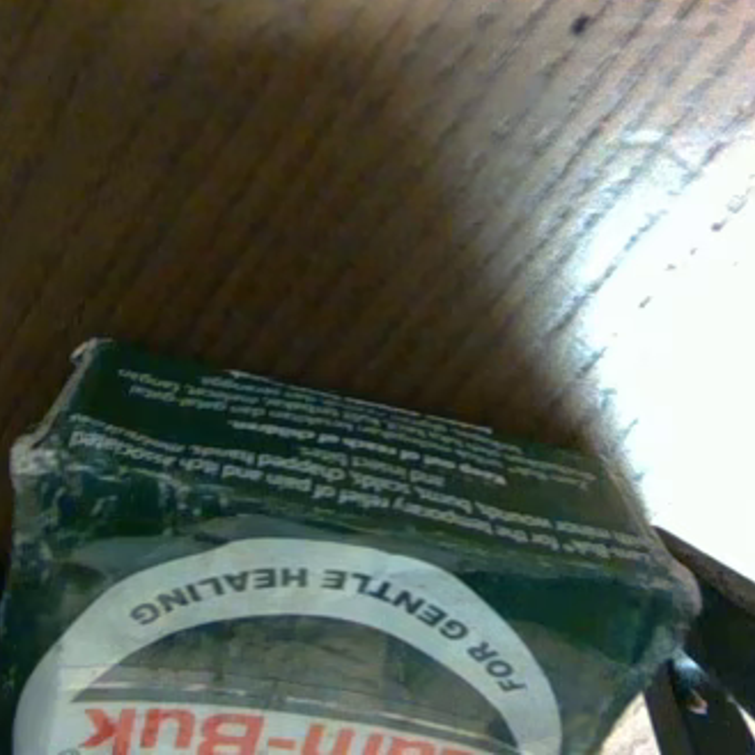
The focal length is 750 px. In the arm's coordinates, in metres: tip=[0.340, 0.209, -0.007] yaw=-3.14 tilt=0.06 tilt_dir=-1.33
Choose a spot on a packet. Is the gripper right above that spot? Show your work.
Packet: at (333, 574)
Going straight down, the gripper lands at: (296, 612)
Gap right in the picture ≈ 0.004 m
Gap up in the picture ≈ 0.022 m
Picture right, in the arm's axes = (cos(yaw), sin(yaw)) = (cos(-3.14), sin(-3.14)) = (-1.000, -0.002)
Picture up, in the arm's axes = (-sin(yaw), cos(yaw)) = (0.002, -1.000)
Move = gap right · picture right + gap up · picture up = 0.004 · (-1.000, -0.002) + 0.022 · (0.002, -1.000) = (-0.004, -0.022) m
Goal = tip + move = (0.340, 0.209) + (-0.004, -0.022) = (0.336, 0.187) m
Distance to move = √((-0.004)² + (-0.022)²) = 0.022 m
Lined up (within 0.02 m)? 0.022 ≥ 0.02, so no
